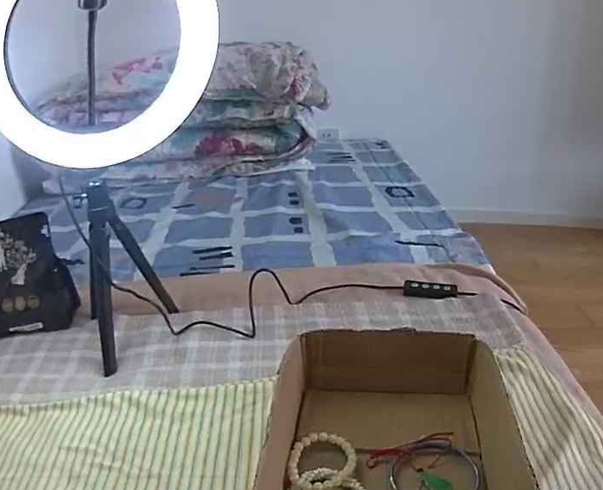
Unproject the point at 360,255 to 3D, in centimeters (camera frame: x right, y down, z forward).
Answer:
(9.1, 1.6, 81.3)

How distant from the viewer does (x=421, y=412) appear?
438mm

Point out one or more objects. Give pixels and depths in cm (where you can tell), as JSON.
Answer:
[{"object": "green pendant", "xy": [436, 483], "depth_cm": 35.6}, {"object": "lit ring light", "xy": [96, 39]}]

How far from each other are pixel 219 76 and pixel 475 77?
927 millimetres

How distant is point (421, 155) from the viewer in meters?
1.789

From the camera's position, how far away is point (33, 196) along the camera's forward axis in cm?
127.7

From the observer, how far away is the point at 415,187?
1.197m

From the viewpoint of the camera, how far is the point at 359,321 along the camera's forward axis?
0.601 metres

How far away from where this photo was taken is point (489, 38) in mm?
1624

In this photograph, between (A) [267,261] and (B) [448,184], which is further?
(B) [448,184]

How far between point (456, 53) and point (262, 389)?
150.4cm

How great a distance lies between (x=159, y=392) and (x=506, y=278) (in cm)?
121.3

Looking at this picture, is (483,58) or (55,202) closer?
(55,202)

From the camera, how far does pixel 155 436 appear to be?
1.408 ft

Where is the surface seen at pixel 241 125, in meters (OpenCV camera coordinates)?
(-0.148, -0.292, 1.266)

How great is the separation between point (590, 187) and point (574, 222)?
154mm

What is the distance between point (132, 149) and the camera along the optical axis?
20.05 inches
